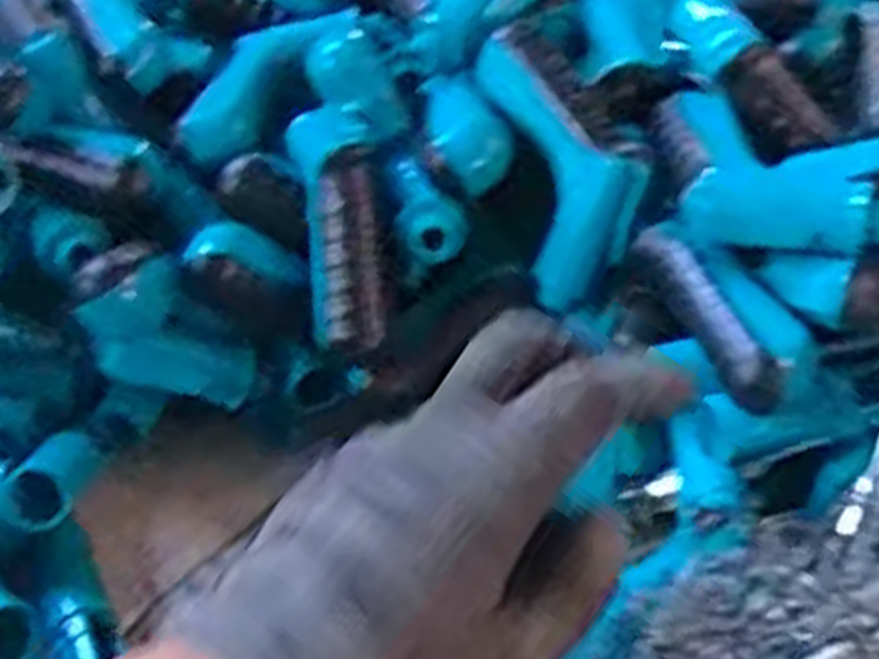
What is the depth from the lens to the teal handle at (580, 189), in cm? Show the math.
Edge pixels: (509, 27), (587, 299)
Real size across the view ≈ 14.2 cm
Size in pixels = √((587 - 509)² + (299 - 27)²) = 283 px
Focal length ≈ 1310 px
Depth = focal length · real size / size in pixels = 1310 · 14.2 / 283 = 65.7 cm
